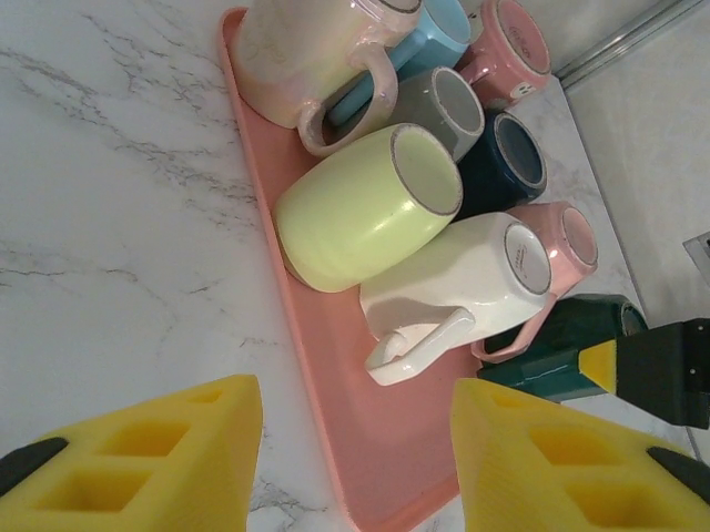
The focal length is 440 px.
(1) If you rotated the image a full 360 degrees, which side of the cream mug at (296,52) would the pink mug at (563,229) be on, left or right?
Solution: right
(2) If the robot pushed the cream mug at (296,52) sideways toward the white mug at (477,282), would it push to the left or right, as seen by the camera?
Solution: right
(3) If a detector's box for the pink mug at (563,229) landed squarely on the green mug at (375,200), is the box displaced to the left or right of where it belongs?
Solution: left
(4) If this photo were printed and then turned round through a half circle, which side would the white mug at (477,282) be on, right or left?
Solution: left
